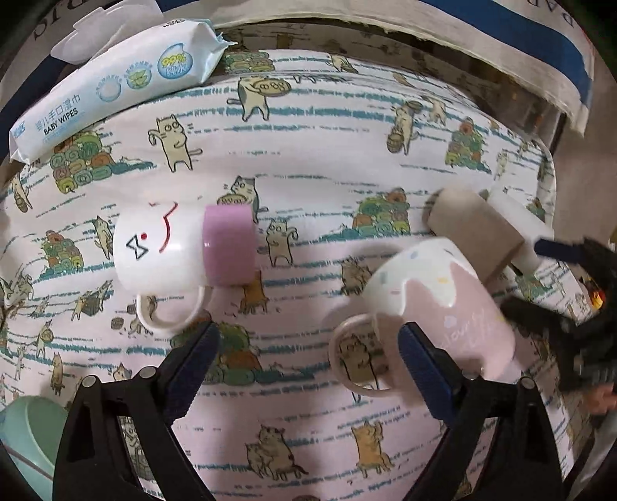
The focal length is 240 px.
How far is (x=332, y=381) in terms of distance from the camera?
0.497 ft

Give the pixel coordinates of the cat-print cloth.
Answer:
(309,154)

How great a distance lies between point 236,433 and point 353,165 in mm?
234

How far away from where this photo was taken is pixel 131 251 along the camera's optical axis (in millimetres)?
131

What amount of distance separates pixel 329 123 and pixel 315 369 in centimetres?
18.8

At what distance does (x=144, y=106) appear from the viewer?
0.374ft

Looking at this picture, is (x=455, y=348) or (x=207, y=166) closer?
(x=455, y=348)

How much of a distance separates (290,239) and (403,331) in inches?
6.24

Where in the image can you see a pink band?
[229,245]

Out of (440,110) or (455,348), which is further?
(440,110)

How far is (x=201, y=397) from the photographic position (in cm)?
13.4

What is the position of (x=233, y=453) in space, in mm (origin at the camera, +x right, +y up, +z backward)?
(-48, -129, -110)

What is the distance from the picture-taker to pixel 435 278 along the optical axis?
0.382 ft

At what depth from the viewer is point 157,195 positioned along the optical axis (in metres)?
0.174

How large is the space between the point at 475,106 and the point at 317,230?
32.6 centimetres

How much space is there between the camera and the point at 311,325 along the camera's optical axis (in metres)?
0.180

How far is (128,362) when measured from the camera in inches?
5.43

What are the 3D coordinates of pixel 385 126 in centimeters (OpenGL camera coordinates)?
(6.9, 11.6, -17.9)

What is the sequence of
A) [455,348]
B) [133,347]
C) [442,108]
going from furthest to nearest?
[442,108] > [133,347] > [455,348]
